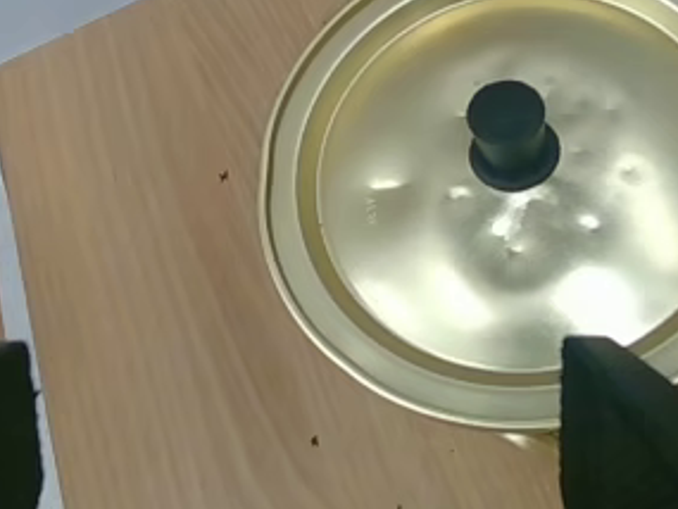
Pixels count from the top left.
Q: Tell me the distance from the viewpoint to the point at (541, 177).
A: Approximately 277 millimetres
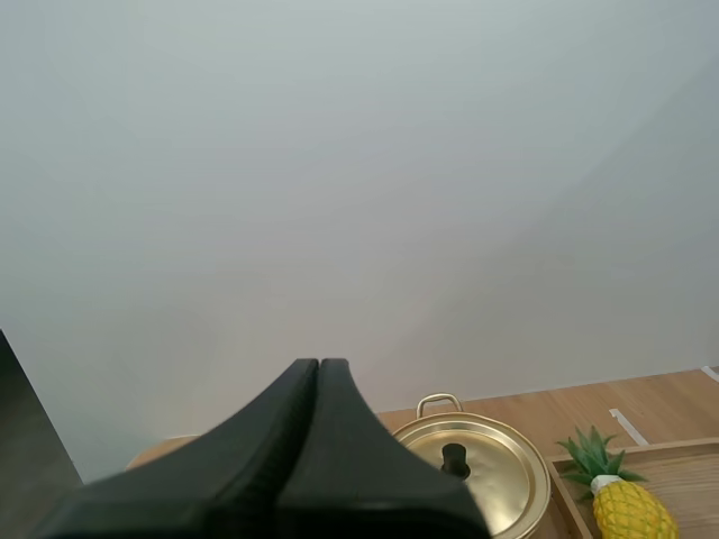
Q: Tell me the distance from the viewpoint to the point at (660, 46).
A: Approximately 476 millimetres
